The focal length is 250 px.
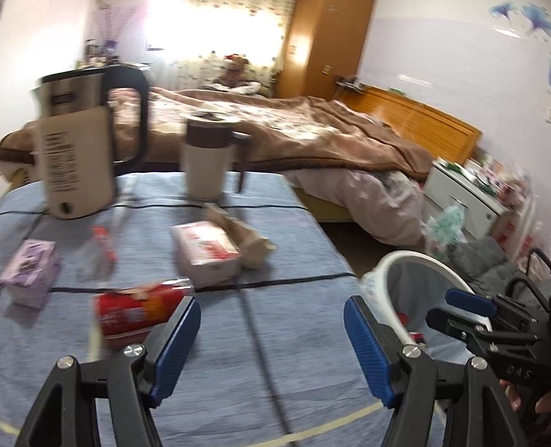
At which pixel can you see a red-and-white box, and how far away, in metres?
(209, 253), 0.259 metres

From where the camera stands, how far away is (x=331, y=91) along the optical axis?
2129 millimetres

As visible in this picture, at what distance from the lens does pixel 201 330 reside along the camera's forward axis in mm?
216

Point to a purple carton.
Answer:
[29, 276]

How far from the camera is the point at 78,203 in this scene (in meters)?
0.294

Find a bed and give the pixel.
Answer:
(316,136)

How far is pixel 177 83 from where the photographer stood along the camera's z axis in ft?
7.549

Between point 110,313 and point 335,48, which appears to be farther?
point 335,48

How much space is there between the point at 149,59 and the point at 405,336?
10.011ft

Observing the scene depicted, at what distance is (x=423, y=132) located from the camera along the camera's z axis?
4.499 feet

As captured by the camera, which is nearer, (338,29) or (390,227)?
(390,227)

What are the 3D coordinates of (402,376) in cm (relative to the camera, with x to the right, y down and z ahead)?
(4.1, 4.9, 6.4)

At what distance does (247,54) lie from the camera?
7.769 feet

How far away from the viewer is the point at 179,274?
265 millimetres

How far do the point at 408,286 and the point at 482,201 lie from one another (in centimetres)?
68.6

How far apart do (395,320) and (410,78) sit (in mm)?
1987

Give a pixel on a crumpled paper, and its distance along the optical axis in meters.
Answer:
(246, 235), 0.281 meters

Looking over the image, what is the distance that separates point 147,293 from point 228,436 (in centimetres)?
13.3

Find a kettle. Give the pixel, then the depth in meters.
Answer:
(81, 148), 0.262 meters

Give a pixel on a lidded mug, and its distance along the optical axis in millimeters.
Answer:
(209, 157), 364 millimeters

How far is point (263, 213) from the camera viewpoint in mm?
404

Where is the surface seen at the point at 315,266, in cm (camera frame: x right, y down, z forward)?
(5.2, 5.5, 32.4)

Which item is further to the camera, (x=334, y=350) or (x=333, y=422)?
(x=334, y=350)
